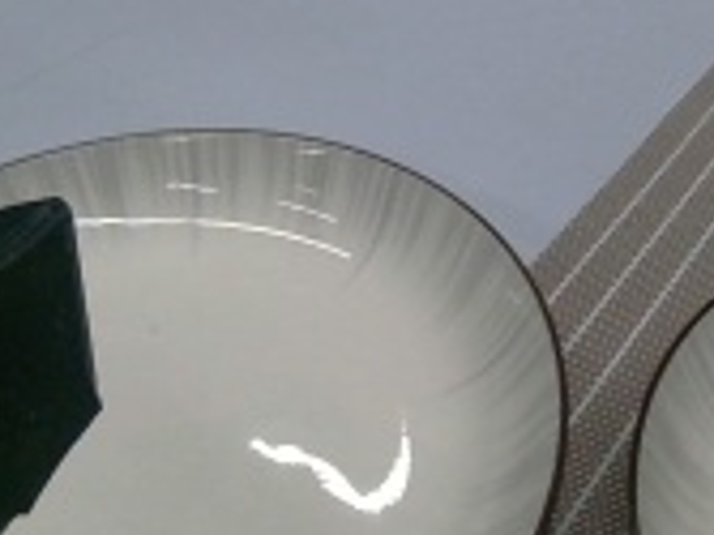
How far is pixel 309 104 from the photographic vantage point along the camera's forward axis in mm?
342

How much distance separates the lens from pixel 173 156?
25.9 centimetres

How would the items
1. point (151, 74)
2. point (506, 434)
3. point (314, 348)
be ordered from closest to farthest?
point (506, 434)
point (314, 348)
point (151, 74)

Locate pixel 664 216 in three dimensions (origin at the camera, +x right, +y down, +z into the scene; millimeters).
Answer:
(95, -16, 279)

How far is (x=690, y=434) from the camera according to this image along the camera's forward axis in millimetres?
202

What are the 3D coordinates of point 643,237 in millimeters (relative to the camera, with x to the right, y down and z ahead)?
(86, -9, 272)

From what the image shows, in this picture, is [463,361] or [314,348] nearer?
[463,361]

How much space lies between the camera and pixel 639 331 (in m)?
0.24

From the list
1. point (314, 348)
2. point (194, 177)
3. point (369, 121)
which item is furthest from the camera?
point (369, 121)

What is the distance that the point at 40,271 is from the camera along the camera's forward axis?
85 millimetres

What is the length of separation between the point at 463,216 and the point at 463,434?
0.173ft

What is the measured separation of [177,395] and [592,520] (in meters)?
0.10

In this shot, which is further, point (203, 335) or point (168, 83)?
point (168, 83)

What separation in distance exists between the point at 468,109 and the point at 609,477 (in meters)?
0.16

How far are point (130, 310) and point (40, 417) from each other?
170 millimetres

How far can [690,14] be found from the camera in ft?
1.23

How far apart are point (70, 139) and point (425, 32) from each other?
144 millimetres

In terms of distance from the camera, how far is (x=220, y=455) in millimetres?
220

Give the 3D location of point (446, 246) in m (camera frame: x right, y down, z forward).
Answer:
(0.022, -0.005, 0.225)

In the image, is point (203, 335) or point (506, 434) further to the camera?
point (203, 335)

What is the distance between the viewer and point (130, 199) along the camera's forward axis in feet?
0.85

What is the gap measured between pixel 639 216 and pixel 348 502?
0.13 m

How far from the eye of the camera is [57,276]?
0.285 feet
